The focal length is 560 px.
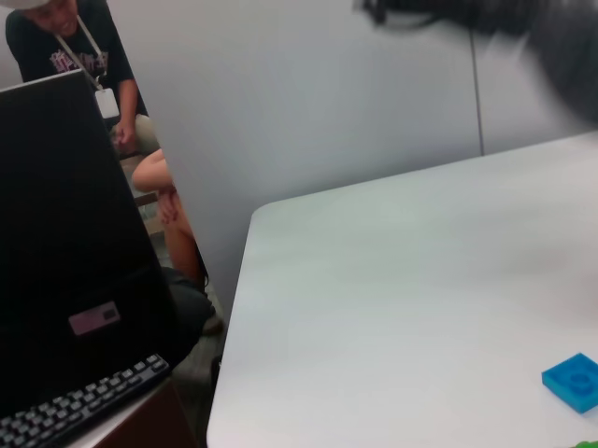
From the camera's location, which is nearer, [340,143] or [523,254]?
[523,254]

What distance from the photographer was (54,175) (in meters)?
0.532

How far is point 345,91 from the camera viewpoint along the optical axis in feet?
2.183

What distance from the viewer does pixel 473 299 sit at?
45.4 centimetres

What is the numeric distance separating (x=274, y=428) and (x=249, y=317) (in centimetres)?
13.5

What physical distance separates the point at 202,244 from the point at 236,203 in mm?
76

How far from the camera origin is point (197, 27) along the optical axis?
630 millimetres

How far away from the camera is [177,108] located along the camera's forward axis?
67.2cm

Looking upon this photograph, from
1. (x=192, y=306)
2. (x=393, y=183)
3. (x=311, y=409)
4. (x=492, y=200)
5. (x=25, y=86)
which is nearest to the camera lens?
(x=311, y=409)

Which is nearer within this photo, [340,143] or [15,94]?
[15,94]

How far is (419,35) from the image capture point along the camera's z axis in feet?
2.096

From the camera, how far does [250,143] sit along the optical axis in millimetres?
692

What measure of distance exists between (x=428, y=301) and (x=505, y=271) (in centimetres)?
7.2

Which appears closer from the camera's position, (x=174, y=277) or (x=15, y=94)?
(x=15, y=94)

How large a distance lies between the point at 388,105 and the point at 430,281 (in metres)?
0.268

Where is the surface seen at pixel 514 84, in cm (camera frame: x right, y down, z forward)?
(24.5, -16.6, 66.8)

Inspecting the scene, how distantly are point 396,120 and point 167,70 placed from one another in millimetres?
275

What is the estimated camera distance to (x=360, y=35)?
25.07 inches

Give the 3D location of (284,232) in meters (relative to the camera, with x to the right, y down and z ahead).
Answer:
(-0.023, 0.008, 0.634)

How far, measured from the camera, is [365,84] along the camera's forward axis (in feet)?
2.174

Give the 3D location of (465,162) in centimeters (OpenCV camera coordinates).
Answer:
(19.3, -7.6, 68.3)

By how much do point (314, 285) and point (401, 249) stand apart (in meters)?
0.092

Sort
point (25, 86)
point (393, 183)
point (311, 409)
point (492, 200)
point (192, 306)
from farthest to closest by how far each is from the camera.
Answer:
point (192, 306) > point (393, 183) > point (492, 200) > point (25, 86) > point (311, 409)
